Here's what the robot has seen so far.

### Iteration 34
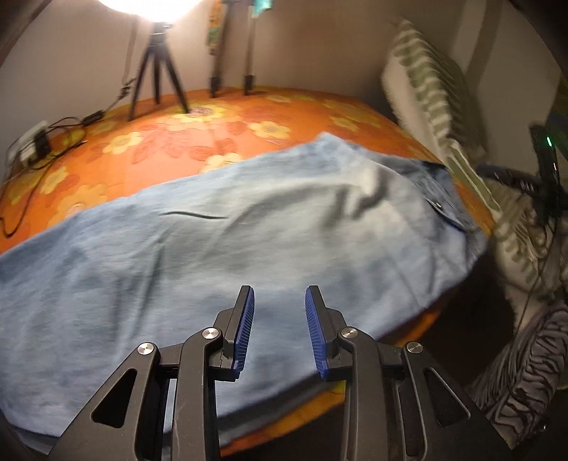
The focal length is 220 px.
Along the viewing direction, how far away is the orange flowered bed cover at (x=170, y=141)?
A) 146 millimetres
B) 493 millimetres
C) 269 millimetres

C


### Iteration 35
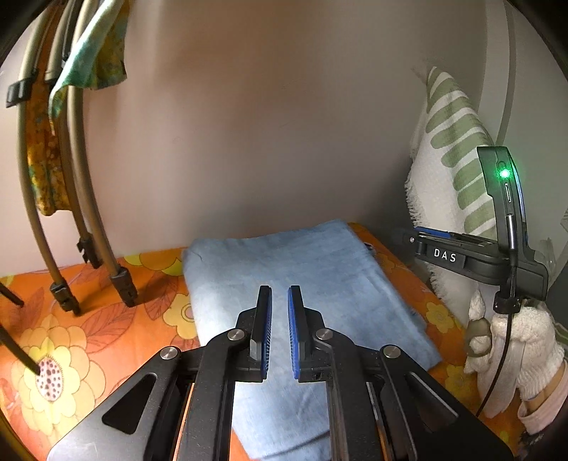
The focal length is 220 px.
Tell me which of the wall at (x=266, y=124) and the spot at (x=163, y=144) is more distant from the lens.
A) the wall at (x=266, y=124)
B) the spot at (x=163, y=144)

A

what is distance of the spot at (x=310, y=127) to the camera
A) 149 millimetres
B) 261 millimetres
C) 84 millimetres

B

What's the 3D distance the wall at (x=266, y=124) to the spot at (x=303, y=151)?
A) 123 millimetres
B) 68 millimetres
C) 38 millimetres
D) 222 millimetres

B

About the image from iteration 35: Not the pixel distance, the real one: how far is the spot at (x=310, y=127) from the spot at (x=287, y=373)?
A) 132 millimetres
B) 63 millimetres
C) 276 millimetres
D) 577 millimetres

C

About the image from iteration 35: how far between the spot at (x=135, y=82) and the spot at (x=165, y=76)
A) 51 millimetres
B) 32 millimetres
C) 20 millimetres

B

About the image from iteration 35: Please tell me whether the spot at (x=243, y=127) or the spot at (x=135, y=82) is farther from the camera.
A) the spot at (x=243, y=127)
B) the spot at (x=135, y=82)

A

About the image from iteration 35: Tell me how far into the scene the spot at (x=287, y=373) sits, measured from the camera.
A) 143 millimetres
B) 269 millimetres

A

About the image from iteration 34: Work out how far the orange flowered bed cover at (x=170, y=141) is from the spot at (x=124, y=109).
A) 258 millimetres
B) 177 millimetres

A

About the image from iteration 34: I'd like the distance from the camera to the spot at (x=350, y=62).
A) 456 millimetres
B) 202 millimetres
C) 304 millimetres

A

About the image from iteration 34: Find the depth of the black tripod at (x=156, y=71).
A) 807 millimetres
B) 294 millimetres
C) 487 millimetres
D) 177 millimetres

B

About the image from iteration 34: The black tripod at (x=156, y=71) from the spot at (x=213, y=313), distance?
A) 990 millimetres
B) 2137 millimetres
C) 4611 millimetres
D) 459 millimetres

D

